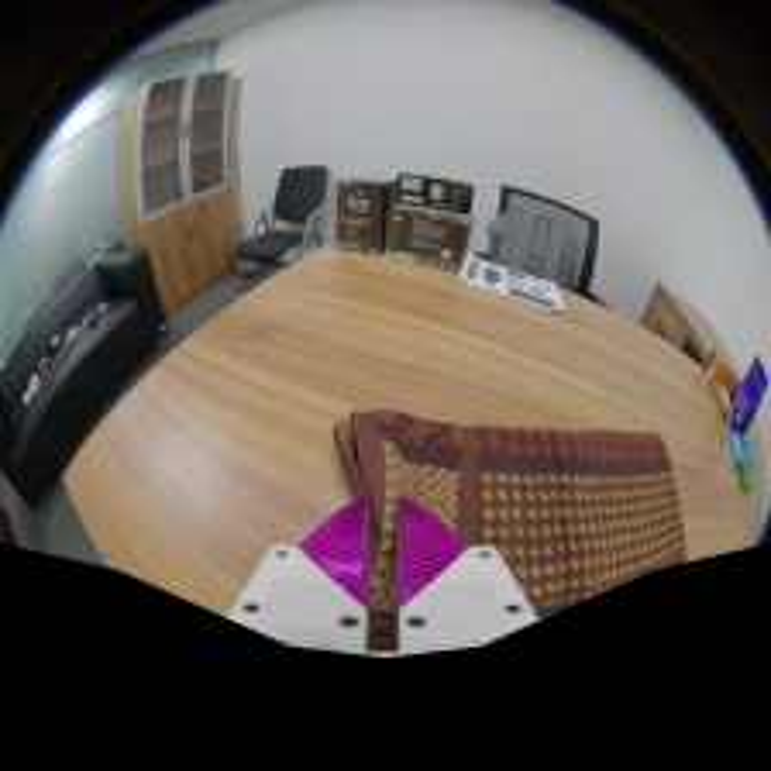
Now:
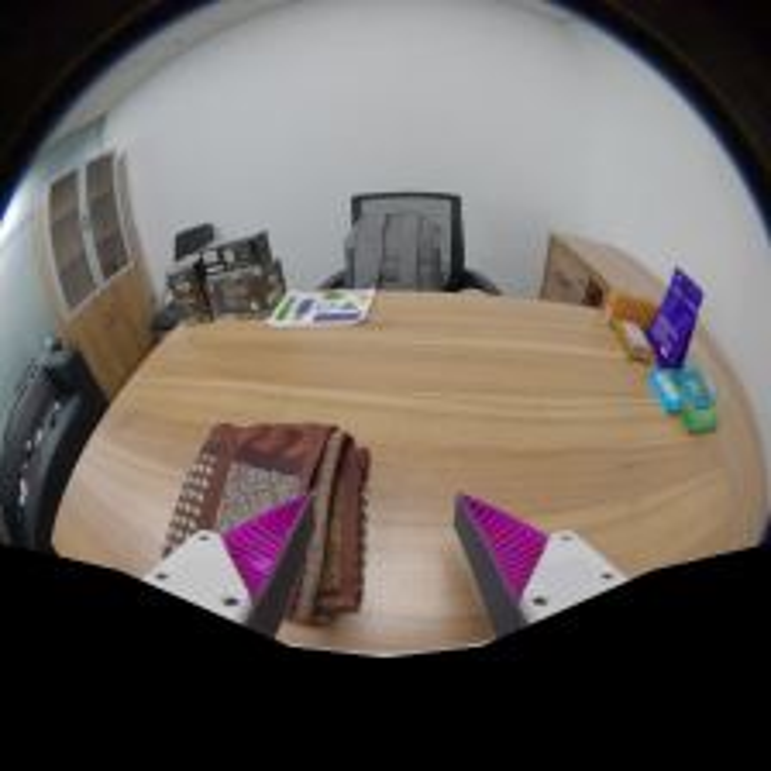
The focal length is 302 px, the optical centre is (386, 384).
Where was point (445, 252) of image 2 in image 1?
[578, 269]
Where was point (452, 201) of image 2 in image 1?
[591, 224]
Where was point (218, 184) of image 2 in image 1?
[345, 131]
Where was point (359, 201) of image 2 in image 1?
[508, 192]
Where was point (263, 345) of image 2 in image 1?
[462, 299]
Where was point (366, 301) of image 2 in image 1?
[552, 292]
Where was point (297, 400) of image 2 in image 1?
[529, 370]
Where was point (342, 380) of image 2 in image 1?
[564, 363]
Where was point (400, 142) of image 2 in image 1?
[541, 150]
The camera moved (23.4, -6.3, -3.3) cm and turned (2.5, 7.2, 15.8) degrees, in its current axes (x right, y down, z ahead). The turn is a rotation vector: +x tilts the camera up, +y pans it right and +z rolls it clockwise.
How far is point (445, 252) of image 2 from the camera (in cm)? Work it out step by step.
Match in image 1: (578, 269)
Lens distortion: too large to triangulate
Depth by eye ≈ 100.6 cm
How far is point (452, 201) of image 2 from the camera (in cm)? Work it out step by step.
Match in image 1: (591, 224)
Lens distortion: too large to triangulate
Depth by eye ≈ 94.7 cm
